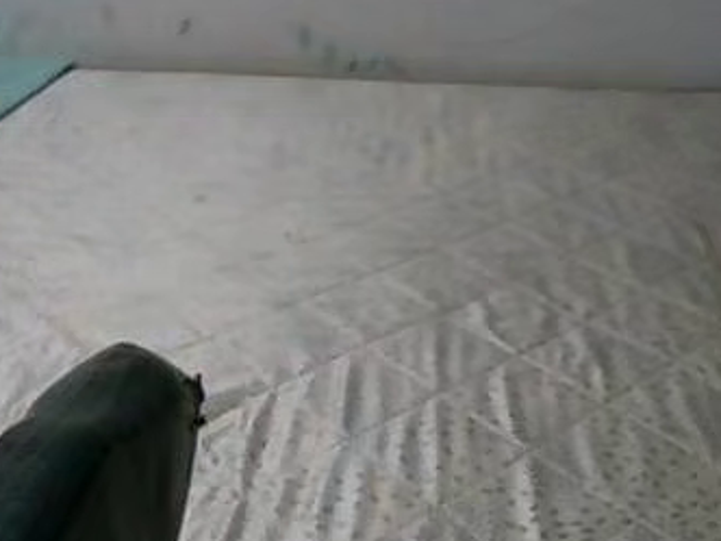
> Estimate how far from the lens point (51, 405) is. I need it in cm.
8.1 cm
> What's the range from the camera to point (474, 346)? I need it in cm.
79.4 cm
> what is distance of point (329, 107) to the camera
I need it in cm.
130.6 cm
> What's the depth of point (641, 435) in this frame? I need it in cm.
68.9 cm
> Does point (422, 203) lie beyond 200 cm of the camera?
nope
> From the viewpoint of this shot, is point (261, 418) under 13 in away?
nope
